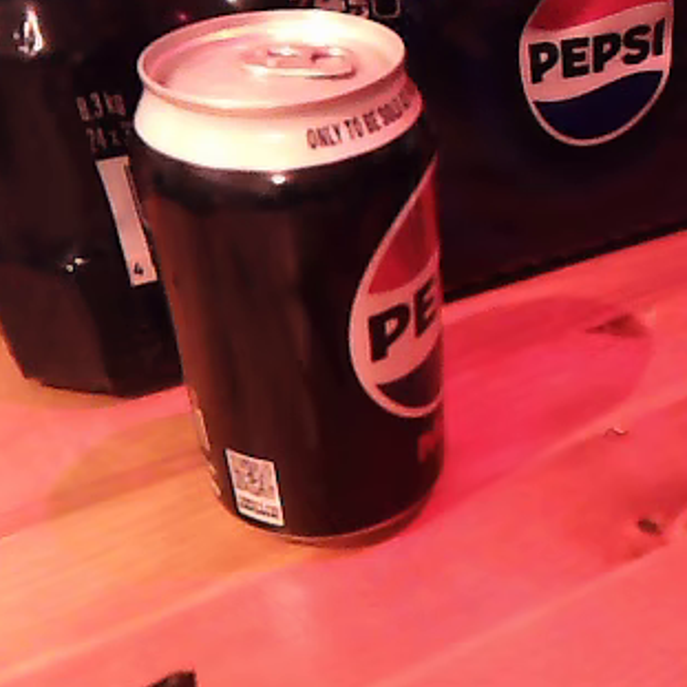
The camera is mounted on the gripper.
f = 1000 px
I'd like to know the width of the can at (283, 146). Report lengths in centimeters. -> around 5.9 centimeters
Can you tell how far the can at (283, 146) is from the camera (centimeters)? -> around 18.9 centimeters
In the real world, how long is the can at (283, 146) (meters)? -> around 0.123 meters
